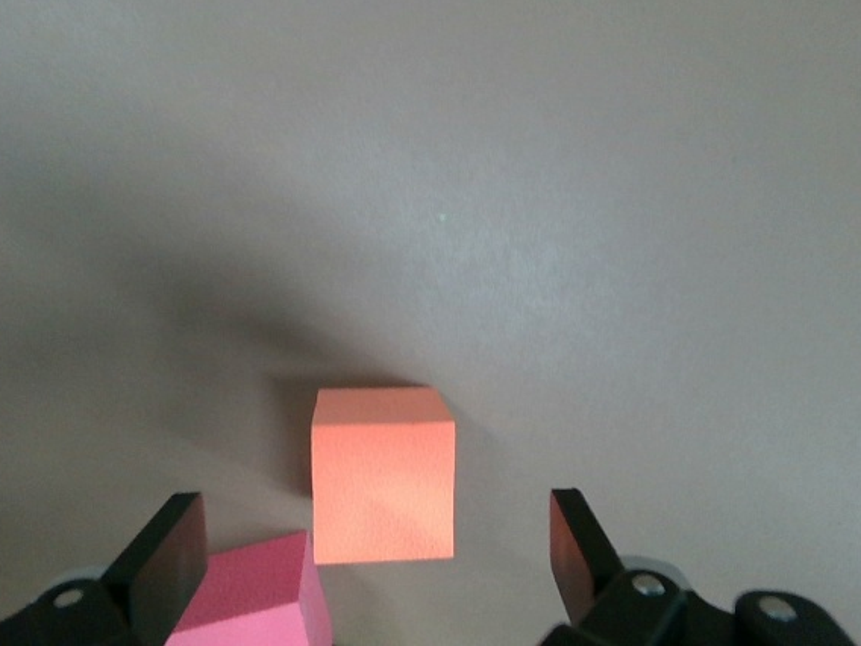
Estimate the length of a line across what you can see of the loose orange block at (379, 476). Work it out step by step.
Physical span ~ 6.0 cm
Edge pixels: (311, 476), (455, 476)
Apparent span = 455 - 311 = 144 px
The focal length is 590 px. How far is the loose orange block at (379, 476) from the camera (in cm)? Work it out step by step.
Depth = focal length * physical span / apparent span = 590 * 6.0 / 144 = 24.6 cm
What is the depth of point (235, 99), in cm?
27.9
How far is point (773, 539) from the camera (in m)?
0.328
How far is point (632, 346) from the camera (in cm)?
30.9
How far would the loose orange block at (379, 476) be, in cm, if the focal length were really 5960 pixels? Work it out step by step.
Depth = focal length * physical span / apparent span = 5960 * 6.0 / 144 = 248.3 cm
